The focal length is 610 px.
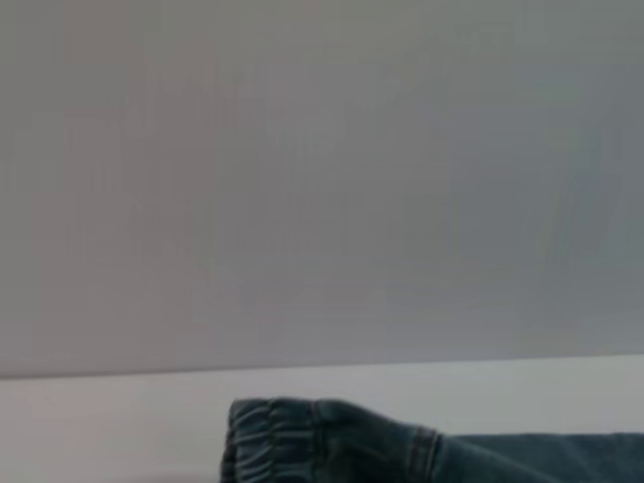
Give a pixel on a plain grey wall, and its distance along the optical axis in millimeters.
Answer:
(322, 181), 374 millimeters

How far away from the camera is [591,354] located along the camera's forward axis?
50.1cm

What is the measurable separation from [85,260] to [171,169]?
8.3cm

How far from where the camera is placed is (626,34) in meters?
0.36

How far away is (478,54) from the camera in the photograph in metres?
0.35

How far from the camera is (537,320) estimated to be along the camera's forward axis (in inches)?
18.47

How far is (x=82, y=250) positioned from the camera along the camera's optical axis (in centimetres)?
37.7

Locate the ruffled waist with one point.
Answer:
[293,443]

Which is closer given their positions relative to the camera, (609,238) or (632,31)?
(632,31)

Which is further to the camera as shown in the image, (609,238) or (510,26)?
(609,238)

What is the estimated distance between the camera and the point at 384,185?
0.38 metres

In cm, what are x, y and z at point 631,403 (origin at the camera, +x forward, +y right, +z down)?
(46.2, 23.6, 11.9)

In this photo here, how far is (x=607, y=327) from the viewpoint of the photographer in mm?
487

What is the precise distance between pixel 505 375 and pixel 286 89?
0.28 meters

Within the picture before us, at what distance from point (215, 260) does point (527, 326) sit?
245 mm

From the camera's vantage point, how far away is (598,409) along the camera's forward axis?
45.2 centimetres

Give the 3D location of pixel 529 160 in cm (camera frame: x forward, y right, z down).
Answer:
(39.1, 13.6, -5.3)

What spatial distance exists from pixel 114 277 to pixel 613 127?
32.9cm

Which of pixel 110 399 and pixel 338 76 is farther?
pixel 110 399
